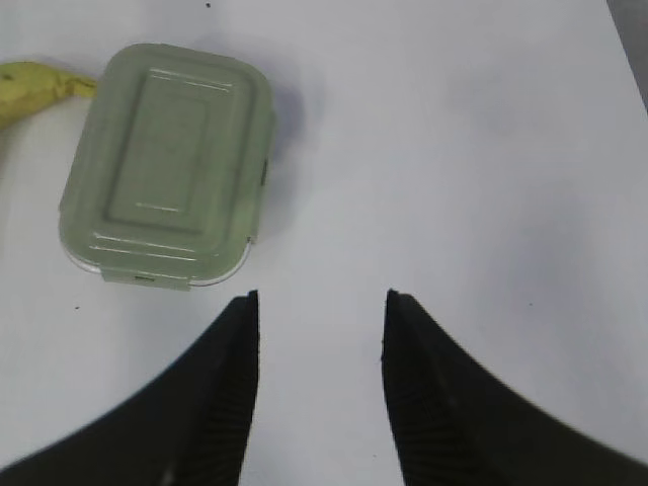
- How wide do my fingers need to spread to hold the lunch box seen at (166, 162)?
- 10.4 cm
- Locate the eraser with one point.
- I'd need a view that shows the eraser, and this one doesn't.
